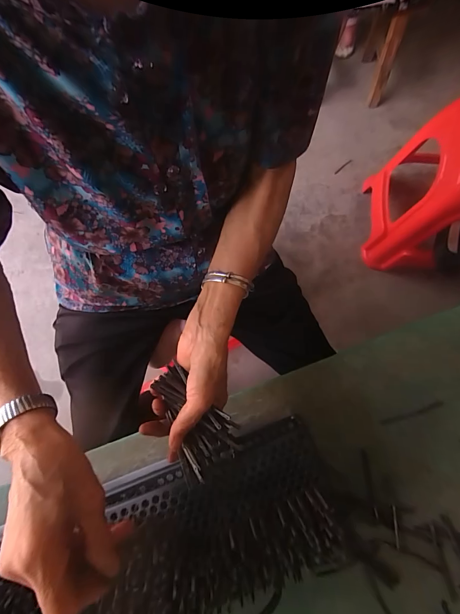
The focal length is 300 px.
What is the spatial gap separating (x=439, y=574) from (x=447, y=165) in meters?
0.88

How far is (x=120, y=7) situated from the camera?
151 millimetres

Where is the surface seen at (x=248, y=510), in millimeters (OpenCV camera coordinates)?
(20, 227, 335)

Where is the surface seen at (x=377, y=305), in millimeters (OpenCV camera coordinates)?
(504, -6, 1027)

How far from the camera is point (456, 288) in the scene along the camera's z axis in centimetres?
92.6

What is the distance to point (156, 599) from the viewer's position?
0.30 metres

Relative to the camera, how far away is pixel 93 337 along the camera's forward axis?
0.51m

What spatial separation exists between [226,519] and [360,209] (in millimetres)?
1154

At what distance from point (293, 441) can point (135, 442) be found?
0.23m

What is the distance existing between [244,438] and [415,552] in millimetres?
283

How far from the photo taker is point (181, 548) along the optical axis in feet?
1.04

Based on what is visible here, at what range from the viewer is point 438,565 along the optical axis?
16.11 inches

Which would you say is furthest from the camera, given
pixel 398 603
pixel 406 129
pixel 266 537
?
pixel 406 129

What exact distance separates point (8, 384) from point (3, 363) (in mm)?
29

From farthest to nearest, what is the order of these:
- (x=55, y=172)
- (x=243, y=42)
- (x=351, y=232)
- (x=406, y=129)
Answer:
(x=406, y=129) → (x=351, y=232) → (x=55, y=172) → (x=243, y=42)

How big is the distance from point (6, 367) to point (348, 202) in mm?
1219

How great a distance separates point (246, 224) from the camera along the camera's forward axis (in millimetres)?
356

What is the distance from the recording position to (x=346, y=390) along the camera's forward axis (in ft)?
1.53

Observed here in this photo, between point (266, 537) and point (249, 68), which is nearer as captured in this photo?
point (249, 68)

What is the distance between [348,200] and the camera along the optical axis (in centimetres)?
118.5

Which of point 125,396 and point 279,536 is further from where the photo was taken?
point 125,396

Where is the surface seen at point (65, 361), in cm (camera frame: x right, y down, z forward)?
(-28.1, 9.3, 51.2)

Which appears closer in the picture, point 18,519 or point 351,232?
point 18,519
